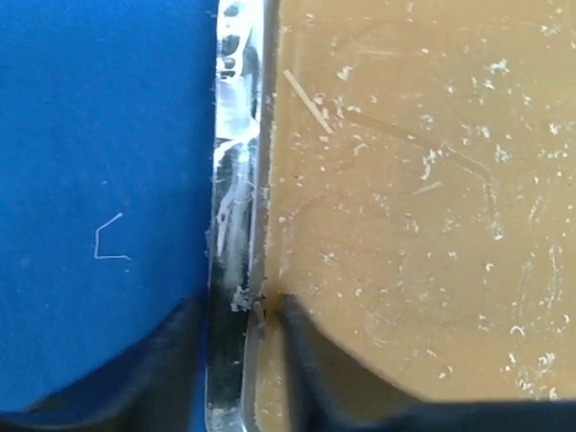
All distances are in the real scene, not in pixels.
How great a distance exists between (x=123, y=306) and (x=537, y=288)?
0.139 meters

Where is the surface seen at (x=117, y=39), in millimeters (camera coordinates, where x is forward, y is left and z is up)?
(129, 47, 49)

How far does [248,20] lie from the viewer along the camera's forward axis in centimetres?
12.5

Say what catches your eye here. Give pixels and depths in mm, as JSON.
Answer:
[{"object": "cloth", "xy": [28, 108], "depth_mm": 128}]

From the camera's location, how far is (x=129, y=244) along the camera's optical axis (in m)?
0.141

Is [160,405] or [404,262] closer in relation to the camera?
[160,405]

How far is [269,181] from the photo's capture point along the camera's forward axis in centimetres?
14.2

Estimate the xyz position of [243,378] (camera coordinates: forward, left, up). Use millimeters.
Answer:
(149, 14, -51)

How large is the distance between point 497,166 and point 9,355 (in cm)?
16.4

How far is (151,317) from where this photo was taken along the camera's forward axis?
14.5cm

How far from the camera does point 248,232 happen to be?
0.138m

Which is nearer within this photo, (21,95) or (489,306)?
(21,95)

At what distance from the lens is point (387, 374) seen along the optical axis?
163 mm

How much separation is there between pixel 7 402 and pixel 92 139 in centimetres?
8.5

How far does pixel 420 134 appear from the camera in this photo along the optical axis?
0.489 ft

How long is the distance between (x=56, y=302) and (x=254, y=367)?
0.211 feet

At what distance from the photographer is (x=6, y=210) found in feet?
0.435

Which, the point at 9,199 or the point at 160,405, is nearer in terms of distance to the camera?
the point at 160,405
